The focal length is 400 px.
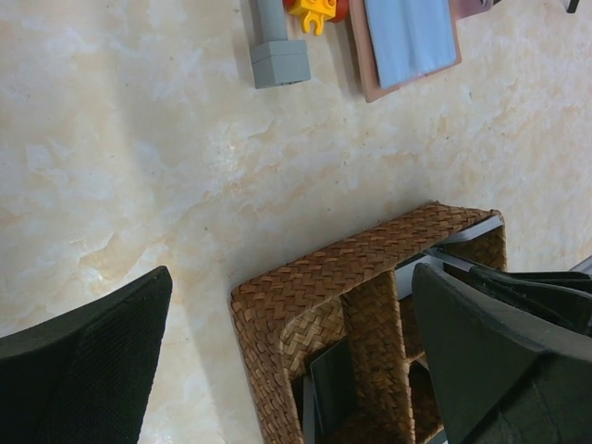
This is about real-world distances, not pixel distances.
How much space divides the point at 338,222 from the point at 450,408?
0.886ft

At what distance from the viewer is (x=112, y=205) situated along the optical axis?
27.2 centimetres

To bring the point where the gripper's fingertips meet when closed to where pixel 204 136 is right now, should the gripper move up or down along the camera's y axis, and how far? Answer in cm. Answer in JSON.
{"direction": "up", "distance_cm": 8.3}

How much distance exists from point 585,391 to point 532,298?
0.235m

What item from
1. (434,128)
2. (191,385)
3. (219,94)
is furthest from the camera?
(434,128)

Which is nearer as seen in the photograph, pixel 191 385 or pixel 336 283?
pixel 336 283

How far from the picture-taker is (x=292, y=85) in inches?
13.02

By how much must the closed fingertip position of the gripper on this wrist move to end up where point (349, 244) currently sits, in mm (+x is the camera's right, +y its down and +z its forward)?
(49, 1, 212)

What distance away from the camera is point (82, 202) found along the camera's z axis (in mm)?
262

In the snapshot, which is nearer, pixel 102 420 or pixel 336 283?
pixel 102 420

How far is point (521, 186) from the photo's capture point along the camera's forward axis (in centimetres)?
53.2

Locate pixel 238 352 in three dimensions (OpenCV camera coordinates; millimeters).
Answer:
(-49, 112, 341)

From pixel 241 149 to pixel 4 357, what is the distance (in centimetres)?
26.3

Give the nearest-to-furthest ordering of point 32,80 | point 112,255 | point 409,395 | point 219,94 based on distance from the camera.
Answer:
point 32,80 < point 112,255 < point 219,94 < point 409,395

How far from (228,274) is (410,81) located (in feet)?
0.840

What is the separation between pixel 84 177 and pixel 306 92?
0.609ft

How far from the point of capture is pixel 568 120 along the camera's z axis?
573 millimetres

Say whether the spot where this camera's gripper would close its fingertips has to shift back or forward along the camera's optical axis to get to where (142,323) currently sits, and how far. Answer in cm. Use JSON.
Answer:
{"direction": "back", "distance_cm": 3.1}

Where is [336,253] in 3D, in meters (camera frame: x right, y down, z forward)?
(0.035, 0.027, 0.346)

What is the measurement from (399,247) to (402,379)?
0.376ft

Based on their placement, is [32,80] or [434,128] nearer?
[32,80]

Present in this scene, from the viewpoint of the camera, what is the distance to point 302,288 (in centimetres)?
30.2

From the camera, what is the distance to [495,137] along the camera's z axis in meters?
0.487

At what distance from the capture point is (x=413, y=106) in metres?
0.406

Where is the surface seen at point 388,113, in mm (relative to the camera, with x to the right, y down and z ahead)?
(91, -106, 390)

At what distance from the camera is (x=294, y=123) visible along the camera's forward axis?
0.337 m

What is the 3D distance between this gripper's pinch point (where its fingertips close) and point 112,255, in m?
0.180
